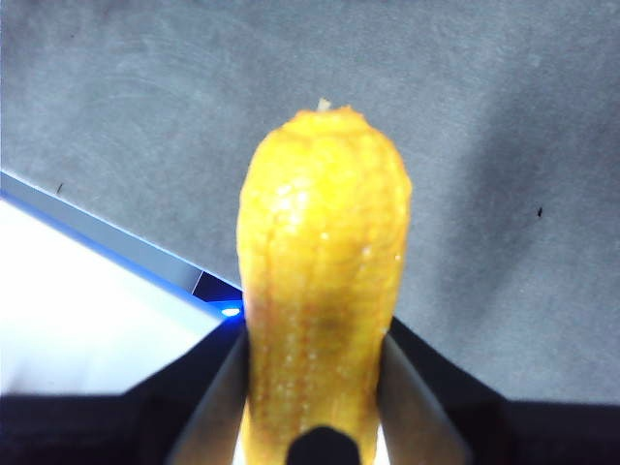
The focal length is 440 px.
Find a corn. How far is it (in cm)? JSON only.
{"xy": [324, 220], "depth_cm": 9.1}
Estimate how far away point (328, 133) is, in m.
0.098
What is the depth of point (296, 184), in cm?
9.2
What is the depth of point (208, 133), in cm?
32.4
